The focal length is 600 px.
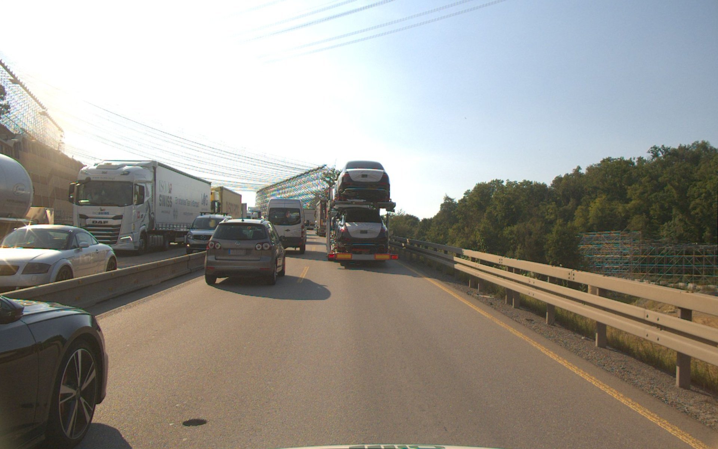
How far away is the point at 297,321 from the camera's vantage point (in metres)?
9.54

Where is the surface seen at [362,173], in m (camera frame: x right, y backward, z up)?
(-0.08, -21.05, 1.59)

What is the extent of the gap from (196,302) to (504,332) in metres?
5.92

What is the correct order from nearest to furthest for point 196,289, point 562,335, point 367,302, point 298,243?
point 562,335 → point 367,302 → point 196,289 → point 298,243

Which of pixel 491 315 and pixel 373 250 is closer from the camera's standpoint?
pixel 491 315

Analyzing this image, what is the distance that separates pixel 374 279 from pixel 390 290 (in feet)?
9.56

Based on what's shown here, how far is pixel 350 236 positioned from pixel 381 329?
12234mm

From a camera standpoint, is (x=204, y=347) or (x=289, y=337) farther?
(x=289, y=337)

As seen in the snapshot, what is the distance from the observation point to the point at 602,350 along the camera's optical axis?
7.79 metres

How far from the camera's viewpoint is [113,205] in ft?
79.9

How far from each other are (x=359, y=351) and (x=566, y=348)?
2639 millimetres

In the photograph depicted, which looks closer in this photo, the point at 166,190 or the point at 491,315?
the point at 491,315

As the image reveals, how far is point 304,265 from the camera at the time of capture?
22390mm

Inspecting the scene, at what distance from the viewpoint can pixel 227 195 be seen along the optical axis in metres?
49.2

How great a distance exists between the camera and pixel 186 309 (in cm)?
1067

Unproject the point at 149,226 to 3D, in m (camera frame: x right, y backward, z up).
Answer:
(-9.50, -26.56, -0.26)

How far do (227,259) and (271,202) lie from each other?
15046 mm

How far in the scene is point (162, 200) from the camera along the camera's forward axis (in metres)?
28.5

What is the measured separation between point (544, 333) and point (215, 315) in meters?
5.29

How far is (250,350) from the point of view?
7.35m

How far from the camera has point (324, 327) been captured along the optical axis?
904cm

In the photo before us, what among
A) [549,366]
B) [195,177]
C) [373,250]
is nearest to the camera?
[549,366]

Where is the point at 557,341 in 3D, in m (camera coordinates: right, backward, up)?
(2.61, -8.19, -1.56)
